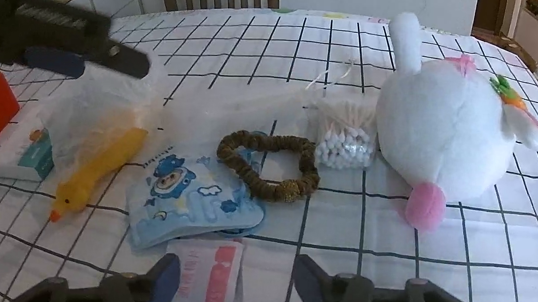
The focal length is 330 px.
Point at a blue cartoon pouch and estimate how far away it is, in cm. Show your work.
Location: (187, 193)
Endpoints: (127, 201), (245, 185)
Size in pixels = sqrt((245 - 127)**2 + (201 - 185)**2) = 119 px
Real size ~ 8.8 cm
Depth = focal length * real size / size in pixels = 330 * 8.8 / 119 = 24.4 cm
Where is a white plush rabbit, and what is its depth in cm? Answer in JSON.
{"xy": [448, 123], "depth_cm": 16.6}
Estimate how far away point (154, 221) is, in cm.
21.4
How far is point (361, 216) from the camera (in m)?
0.209
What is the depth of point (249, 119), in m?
0.290
